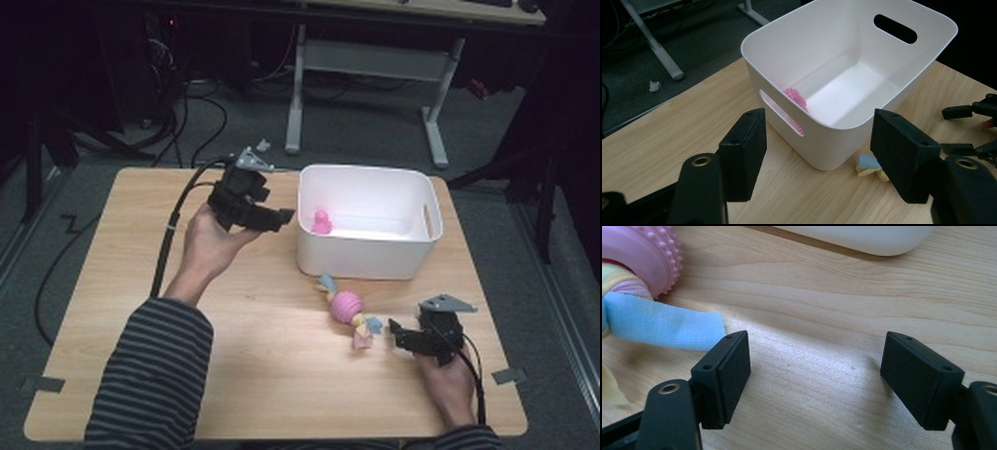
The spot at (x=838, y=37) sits 39.3 centimetres from the camera.
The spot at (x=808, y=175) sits 30.5 centimetres from the camera.
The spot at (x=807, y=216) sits 27.5 centimetres from the camera.
